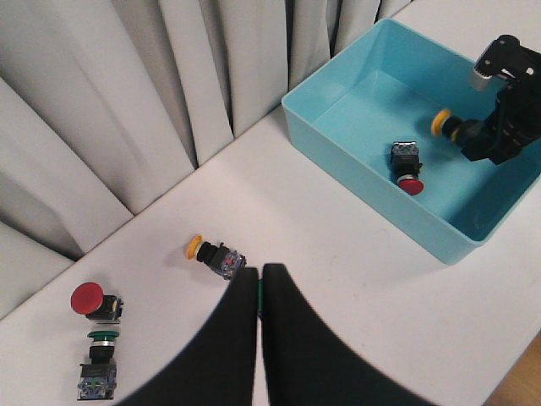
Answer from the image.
Q: Out of the spot at (270, 313) and the spot at (283, 257), which is closer in?
A: the spot at (283, 257)
B: the spot at (270, 313)
A: B
Q: Report the depth value at the spot at (44, 261).
A: 902 mm
B: 339 mm
C: 1471 mm
D: 553 mm
A: D
Q: the camera and the spot at (290, 264) less than 200 mm apart?
A: No
B: Yes
A: A
Q: distance camera the spot at (290, 96)
A: 588 mm
B: 355 mm
A: A
Q: distance the spot at (270, 313) and the spot at (290, 264)
A: 242 mm
B: 60 mm
C: 489 mm
D: 120 mm
A: C
Q: What is the distance between the spot at (44, 261) and the spot at (341, 58), measured point to point?
A: 503 mm
B: 308 mm
A: A
